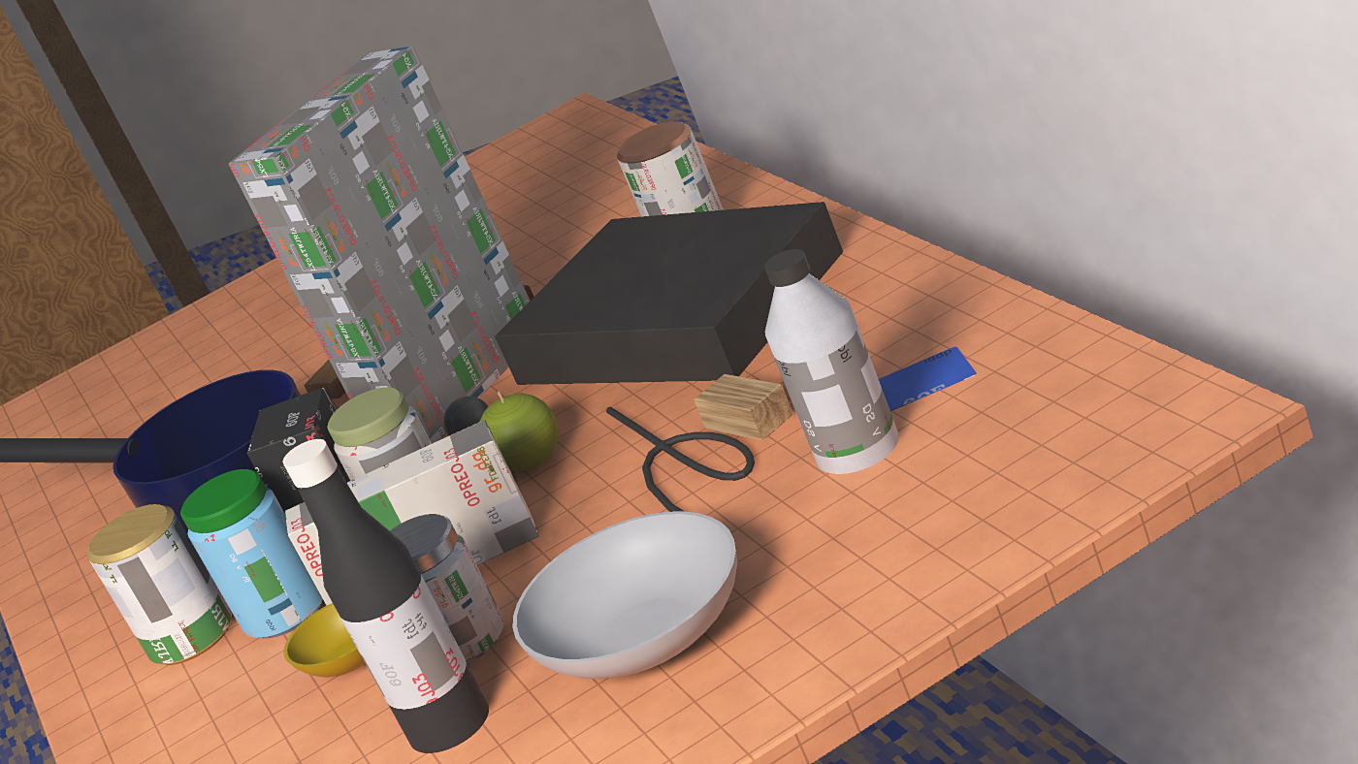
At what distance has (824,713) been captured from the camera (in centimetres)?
130.9

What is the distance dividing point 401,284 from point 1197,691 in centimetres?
91.9

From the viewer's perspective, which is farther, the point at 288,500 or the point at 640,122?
the point at 640,122

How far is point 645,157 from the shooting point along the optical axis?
192.8 centimetres

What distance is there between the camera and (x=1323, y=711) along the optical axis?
6.221 ft

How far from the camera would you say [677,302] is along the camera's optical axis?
1769 millimetres

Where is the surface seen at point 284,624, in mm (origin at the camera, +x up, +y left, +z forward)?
(-189, 306, 1631)

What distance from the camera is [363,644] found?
1389 mm

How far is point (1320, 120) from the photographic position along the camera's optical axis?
1.435 meters

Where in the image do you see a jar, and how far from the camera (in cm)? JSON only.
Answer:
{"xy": [250, 554], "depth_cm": 160.2}

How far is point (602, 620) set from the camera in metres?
1.483

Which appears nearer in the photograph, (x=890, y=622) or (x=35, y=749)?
(x=890, y=622)

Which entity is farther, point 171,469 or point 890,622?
point 171,469

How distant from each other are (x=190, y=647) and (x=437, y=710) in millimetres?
330

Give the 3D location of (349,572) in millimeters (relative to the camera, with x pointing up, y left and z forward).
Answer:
(-123, 213, 1361)

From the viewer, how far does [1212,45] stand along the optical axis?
1.504 metres

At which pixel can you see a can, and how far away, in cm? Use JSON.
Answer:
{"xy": [160, 584], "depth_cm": 162.7}

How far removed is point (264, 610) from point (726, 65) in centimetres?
100.7

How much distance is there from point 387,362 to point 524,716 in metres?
0.459
